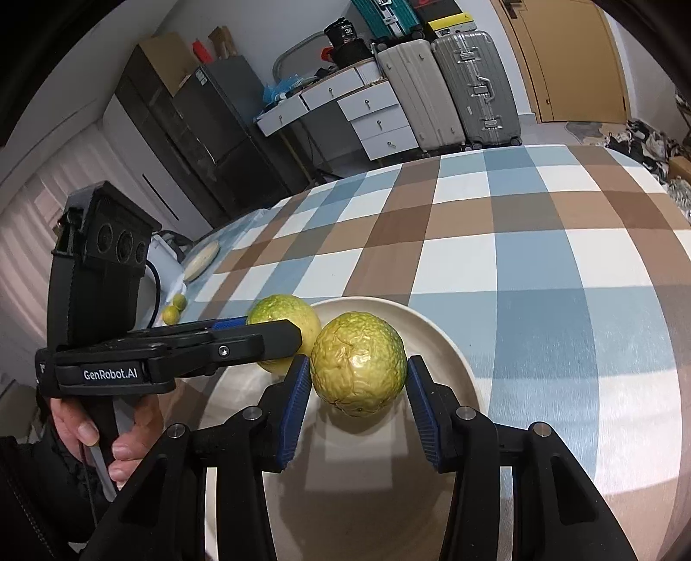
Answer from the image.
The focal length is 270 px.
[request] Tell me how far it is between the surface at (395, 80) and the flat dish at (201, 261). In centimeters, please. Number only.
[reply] 160.9
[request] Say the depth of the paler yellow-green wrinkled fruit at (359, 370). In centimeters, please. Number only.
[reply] 10.7
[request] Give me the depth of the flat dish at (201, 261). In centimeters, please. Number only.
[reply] 90.3
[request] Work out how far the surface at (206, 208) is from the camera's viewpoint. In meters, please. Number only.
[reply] 2.677
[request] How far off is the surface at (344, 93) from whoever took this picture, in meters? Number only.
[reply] 1.436
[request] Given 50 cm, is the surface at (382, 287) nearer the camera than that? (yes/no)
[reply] yes
